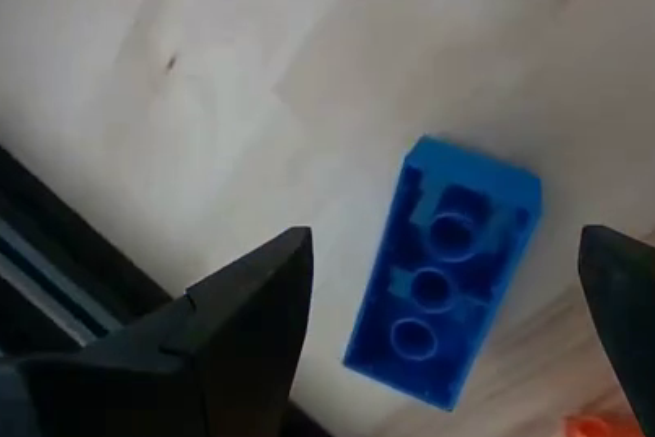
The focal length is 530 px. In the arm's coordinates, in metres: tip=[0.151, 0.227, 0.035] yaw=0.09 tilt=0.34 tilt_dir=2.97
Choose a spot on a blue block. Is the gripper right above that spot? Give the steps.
Blue block: at (465, 205)
Where the gripper would land: (462, 225)
Offset right in the image ≈ 0.000 m
Offset up in the image ≈ 0.005 m
Image right, in the arm's axes = (cos(yaw), sin(yaw)) = (cos(0.09), sin(0.09)) = (0.996, 0.090)
Image up, in the arm's axes = (-sin(yaw), cos(yaw)) = (-0.090, 0.996)
Move = offset right × image right + offset up × image up = 0.000 × (0.996, 0.090) + 0.005 × (-0.090, 0.996) = (0.000, 0.005) m
New position = tip + move = (0.151, 0.227) + (0.000, 0.005) = (0.151, 0.232) m
Distance to move = √(0.000² + 0.005²) = 0.005 m
Lined up (within 0.02 m)? 0.005 < 0.02, so yes
